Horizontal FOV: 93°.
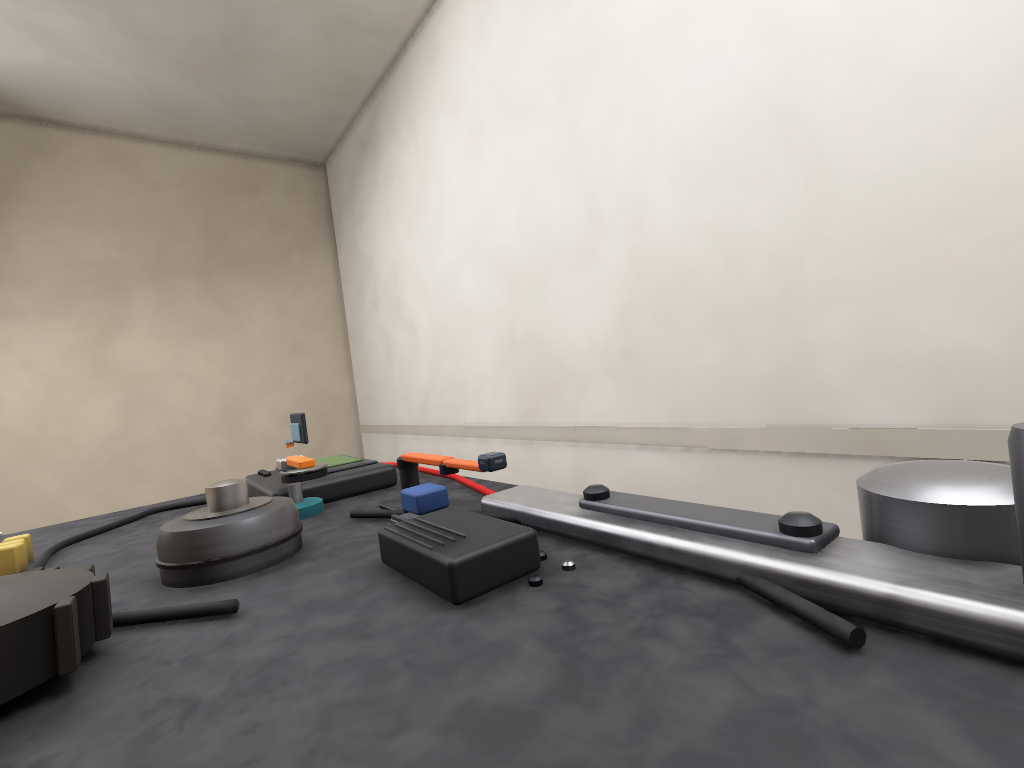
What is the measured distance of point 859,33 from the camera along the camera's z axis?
84.7cm

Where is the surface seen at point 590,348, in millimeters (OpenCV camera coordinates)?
(231, -105, 1430)

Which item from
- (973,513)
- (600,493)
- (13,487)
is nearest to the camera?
(973,513)

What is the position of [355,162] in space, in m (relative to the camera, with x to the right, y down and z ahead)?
(-0.857, -1.213, 2.656)

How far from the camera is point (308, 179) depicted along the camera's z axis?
300.5 centimetres

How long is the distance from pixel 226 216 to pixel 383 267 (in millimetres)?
1015

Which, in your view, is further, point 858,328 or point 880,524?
point 858,328

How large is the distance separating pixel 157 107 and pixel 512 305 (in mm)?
2053

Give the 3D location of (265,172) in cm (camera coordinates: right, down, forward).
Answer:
(-145.3, -124.6, 285.9)

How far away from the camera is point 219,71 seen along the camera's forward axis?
2102mm

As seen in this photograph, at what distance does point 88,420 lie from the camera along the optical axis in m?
2.316

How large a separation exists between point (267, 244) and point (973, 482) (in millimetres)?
3168

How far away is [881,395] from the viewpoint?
0.878 metres

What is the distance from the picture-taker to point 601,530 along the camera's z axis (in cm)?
59.6

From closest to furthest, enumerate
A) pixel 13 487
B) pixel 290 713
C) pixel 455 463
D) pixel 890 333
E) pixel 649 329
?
pixel 290 713 → pixel 455 463 → pixel 890 333 → pixel 649 329 → pixel 13 487

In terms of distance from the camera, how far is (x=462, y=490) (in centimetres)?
103.7

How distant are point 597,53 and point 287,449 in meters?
2.517

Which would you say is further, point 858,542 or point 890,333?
point 890,333

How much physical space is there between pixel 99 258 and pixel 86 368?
1.785ft

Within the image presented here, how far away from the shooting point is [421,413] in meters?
2.353

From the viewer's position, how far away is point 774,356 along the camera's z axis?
1.019m

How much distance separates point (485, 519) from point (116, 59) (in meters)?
2.536
